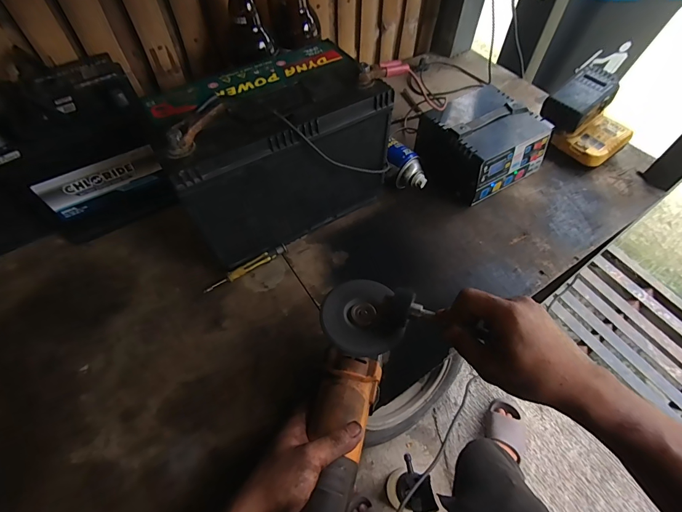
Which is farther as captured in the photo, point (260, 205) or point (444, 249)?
point (444, 249)

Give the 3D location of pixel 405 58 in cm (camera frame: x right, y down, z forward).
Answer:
(16.7, -51.2, 90.1)

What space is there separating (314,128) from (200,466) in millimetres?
416

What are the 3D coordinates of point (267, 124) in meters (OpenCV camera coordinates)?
(-0.088, -0.157, 0.415)

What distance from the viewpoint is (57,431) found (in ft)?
1.353

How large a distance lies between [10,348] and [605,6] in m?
1.732

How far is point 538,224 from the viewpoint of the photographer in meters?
0.584

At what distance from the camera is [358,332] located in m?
0.387

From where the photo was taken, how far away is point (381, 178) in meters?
0.578

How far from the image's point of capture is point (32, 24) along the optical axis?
503 millimetres

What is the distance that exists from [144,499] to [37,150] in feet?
1.480

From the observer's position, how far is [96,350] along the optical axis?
0.469 metres

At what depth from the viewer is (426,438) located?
1276mm

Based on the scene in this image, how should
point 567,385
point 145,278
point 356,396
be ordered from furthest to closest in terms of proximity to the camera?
point 145,278 > point 356,396 > point 567,385

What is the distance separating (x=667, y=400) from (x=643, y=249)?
605 mm

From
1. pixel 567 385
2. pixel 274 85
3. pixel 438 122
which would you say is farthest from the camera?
pixel 438 122

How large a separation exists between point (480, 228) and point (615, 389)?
13.24 inches

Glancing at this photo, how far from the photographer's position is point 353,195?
58.0cm

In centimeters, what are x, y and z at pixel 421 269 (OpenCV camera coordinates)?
(12.4, 2.0, 53.6)

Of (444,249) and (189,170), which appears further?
(444,249)

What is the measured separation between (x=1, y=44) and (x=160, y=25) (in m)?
0.220

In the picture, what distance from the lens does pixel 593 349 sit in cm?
126.7

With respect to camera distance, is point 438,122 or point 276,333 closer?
point 276,333
